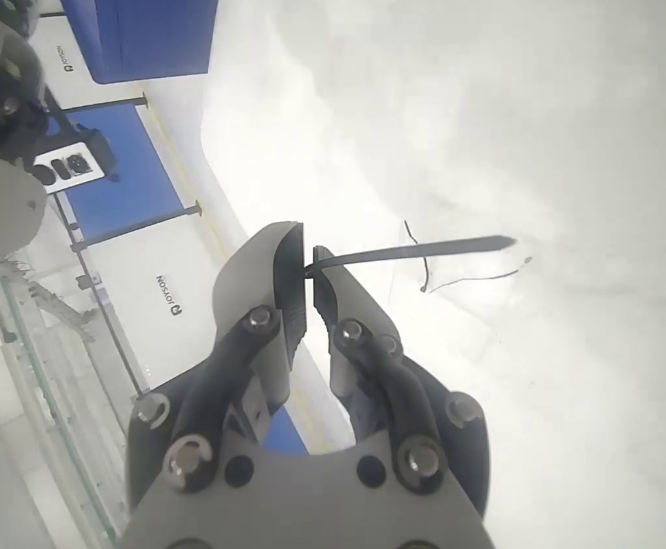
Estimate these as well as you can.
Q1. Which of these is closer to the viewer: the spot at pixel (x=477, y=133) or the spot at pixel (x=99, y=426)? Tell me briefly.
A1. The spot at pixel (x=477, y=133).

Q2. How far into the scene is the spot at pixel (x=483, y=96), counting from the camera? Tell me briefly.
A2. Around 20 cm.

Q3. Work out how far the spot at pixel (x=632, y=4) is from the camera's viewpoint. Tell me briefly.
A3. Maybe 13 cm.

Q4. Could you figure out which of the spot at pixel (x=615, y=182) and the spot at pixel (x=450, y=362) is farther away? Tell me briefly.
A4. The spot at pixel (x=450, y=362), I'd say.

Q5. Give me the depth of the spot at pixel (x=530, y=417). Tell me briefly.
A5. It's 28 cm away.

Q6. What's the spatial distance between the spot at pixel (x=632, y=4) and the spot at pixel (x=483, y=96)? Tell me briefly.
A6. Estimated: 8 cm.

